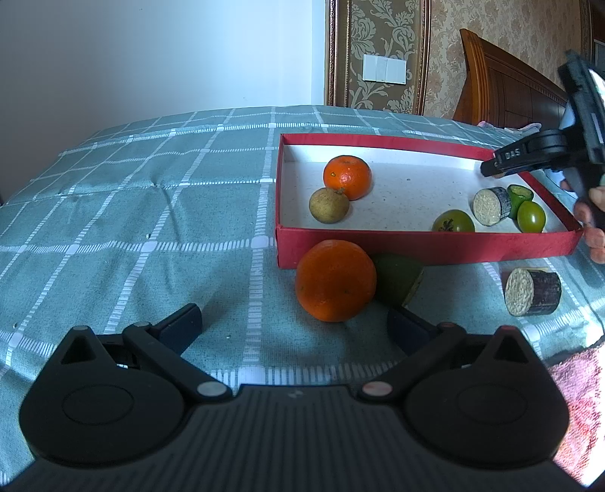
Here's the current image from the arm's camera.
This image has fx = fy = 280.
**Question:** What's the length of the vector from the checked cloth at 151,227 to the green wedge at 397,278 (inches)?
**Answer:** About 8 inches apart.

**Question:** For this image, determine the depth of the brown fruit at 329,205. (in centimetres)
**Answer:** Close to 21 centimetres.

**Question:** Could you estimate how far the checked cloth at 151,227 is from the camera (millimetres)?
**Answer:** Somewhere near 222 millimetres.

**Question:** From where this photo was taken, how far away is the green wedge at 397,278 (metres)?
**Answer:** Depth: 0.15 metres.

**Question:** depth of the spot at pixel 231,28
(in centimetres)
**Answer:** Approximately 64 centimetres.

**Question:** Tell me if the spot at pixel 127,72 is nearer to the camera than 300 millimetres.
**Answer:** nope

